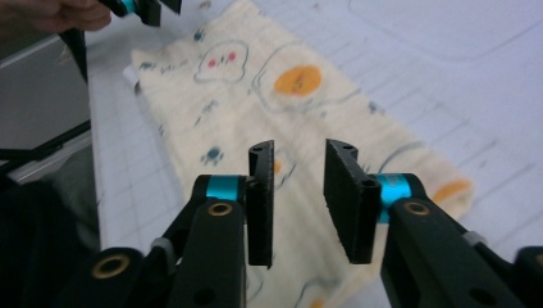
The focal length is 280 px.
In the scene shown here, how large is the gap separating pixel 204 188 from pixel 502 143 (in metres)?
0.169

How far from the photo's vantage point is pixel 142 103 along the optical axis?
26.8cm

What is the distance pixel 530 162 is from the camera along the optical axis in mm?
147

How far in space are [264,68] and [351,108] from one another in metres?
0.095

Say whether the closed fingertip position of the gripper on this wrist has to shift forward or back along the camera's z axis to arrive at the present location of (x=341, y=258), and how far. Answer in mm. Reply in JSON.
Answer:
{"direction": "forward", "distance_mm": 30}

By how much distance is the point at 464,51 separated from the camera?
20.3 centimetres

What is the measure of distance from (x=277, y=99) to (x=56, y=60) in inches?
92.68

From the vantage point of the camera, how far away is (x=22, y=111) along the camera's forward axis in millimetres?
1645

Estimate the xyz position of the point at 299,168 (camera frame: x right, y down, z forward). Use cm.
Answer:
(1.8, 1.0, 17.7)

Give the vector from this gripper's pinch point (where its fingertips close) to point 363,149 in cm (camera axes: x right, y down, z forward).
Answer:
(4.5, -0.9, 5.0)

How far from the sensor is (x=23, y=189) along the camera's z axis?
12.44 inches

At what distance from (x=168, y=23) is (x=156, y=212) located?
10.65 inches

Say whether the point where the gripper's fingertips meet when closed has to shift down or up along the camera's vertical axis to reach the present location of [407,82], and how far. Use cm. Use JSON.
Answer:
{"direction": "up", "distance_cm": 5.7}

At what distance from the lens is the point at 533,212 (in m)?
0.133

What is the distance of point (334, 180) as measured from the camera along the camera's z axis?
0.310 ft

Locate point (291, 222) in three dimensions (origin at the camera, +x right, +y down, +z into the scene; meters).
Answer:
(0.012, 0.040, 0.160)

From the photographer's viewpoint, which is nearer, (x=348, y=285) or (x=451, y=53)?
(x=348, y=285)

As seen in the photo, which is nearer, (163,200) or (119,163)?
(163,200)

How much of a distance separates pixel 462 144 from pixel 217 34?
257 millimetres

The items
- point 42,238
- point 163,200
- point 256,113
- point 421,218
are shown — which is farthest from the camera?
point 42,238

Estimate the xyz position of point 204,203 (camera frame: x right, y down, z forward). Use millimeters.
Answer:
(-19, 14, 79)

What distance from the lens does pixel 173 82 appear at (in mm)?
269

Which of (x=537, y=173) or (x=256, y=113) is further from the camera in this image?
(x=256, y=113)

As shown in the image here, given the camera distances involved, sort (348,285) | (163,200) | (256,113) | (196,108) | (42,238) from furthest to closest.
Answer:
(42,238) > (196,108) > (256,113) > (163,200) > (348,285)

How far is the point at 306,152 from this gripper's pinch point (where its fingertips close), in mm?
68

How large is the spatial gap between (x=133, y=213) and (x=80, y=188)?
186mm

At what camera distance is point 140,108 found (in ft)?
0.867
